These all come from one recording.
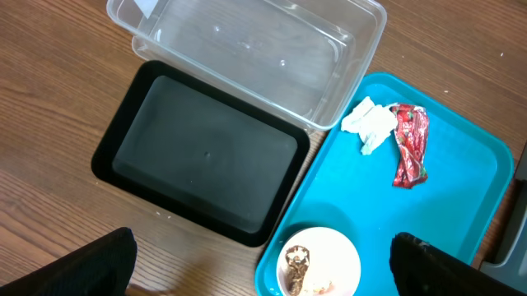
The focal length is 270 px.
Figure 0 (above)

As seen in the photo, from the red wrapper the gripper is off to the left.
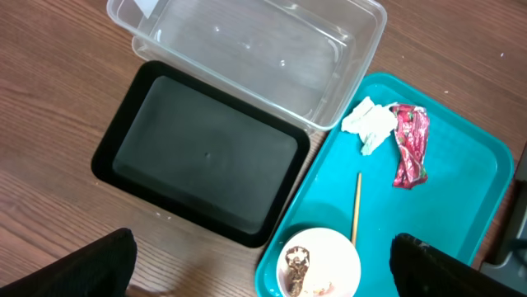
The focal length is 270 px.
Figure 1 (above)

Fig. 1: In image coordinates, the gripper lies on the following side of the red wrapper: left.
